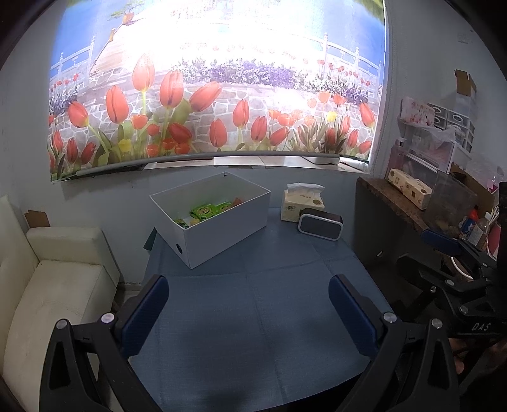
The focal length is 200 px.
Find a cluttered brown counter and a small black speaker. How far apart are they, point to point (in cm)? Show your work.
Cluttered brown counter: at (396, 202), depth: about 60.5 cm
Small black speaker: at (320, 223), depth: about 55.7 cm
Offset in the image plane: about 37.2 cm
Depth offset = 60.5 - 55.7 = 4.8 cm
Total distance = sqrt(offset in the image plane^2 + depth offset^2) = sqrt(37.2^2 + 4.8^2) = 37.5 cm
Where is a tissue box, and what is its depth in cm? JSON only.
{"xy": [302, 202], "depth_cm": 60.2}
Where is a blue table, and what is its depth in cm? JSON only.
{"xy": [253, 317], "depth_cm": 35.1}
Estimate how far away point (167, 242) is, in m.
0.50
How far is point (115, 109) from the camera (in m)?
0.45
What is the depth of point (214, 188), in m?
0.65
